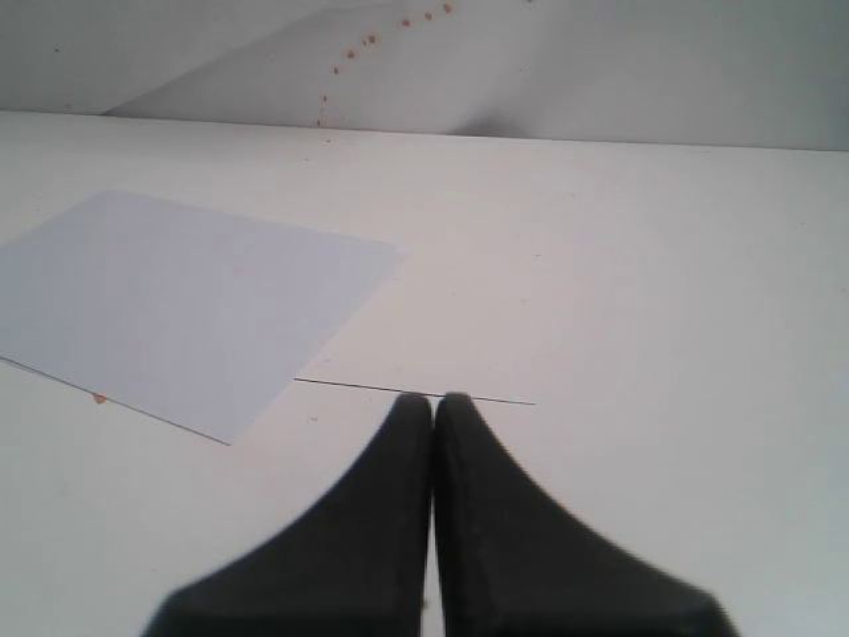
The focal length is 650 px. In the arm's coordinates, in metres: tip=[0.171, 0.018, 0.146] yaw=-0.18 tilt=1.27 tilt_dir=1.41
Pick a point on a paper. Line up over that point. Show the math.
Paper: at (178, 311)
Going straight down, the gripper lands: below the image
Offset right in the image ≈ -0.170 m
Offset up in the image ≈ 0.269 m
Image right, in the arm's axes = (cos(yaw), sin(yaw)) = (cos(-0.18), sin(-0.18)) = (0.984, -0.179)
Image up, in the arm's axes = (-sin(yaw), cos(yaw)) = (0.179, 0.984)
Move = offset right × image right + offset up × image up = -0.170 × (0.984, -0.179) + 0.269 × (0.179, 0.984) = (-0.119, 0.295) m
New position = tip + move = (0.171, 0.018) + (-0.119, 0.295) = (0.052, 0.313) m
Length of the move = √((-0.119)² + 0.295²) = 0.318 m
Already lined up (within 0.02 m)? 0.318 ≥ 0.02, so no
